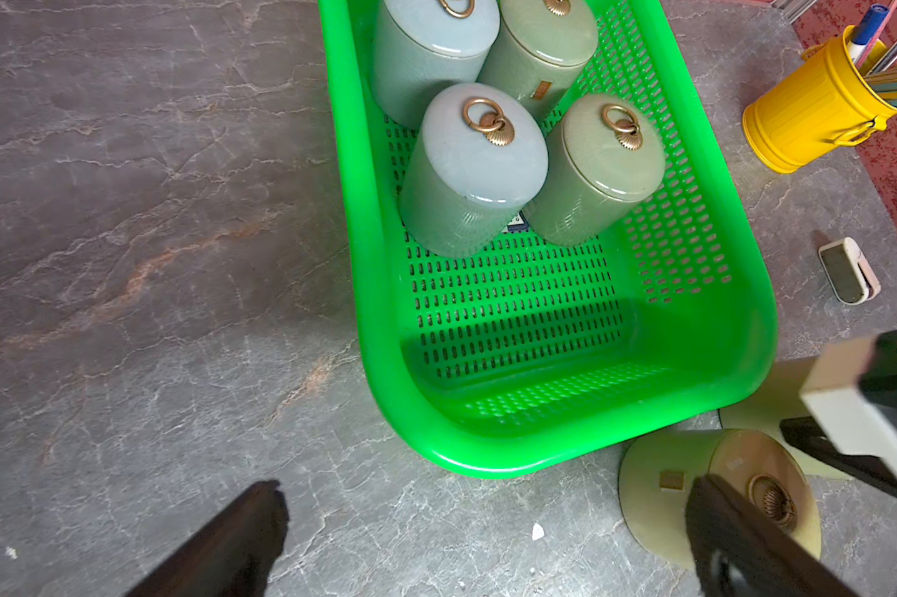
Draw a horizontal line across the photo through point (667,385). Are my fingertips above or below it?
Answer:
Below.
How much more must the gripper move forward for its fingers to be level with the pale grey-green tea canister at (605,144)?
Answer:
~21.4 centimetres.
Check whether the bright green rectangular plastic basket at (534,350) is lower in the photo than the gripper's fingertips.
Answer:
No.
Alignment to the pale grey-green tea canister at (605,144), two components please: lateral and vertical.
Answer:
Right by 7.8 centimetres, up by 2.7 centimetres.
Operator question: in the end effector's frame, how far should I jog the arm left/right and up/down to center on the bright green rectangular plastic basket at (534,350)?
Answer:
Right by 3.7 centimetres, down by 10.8 centimetres.
